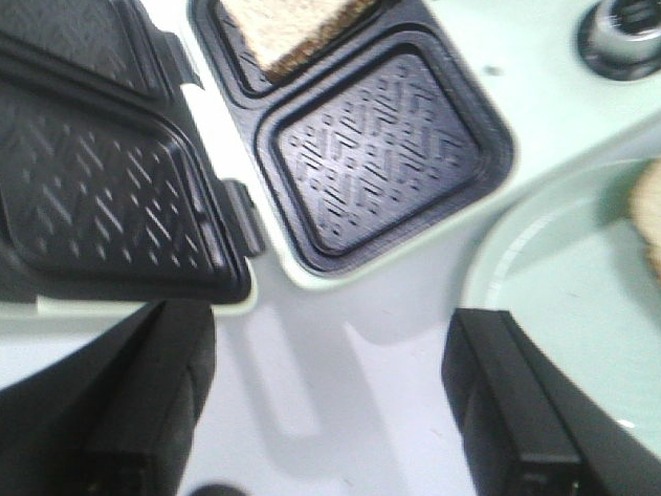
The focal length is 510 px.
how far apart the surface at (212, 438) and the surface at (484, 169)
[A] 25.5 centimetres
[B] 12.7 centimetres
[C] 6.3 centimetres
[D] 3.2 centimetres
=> A
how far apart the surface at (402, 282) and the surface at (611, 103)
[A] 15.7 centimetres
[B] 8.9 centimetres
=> A
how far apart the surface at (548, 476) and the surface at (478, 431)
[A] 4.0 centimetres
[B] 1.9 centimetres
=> B
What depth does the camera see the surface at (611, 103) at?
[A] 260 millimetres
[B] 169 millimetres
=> A
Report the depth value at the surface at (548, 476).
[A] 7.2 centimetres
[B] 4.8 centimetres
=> A
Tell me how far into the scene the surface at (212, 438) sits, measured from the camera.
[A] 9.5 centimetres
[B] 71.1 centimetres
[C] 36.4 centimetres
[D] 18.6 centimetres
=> C
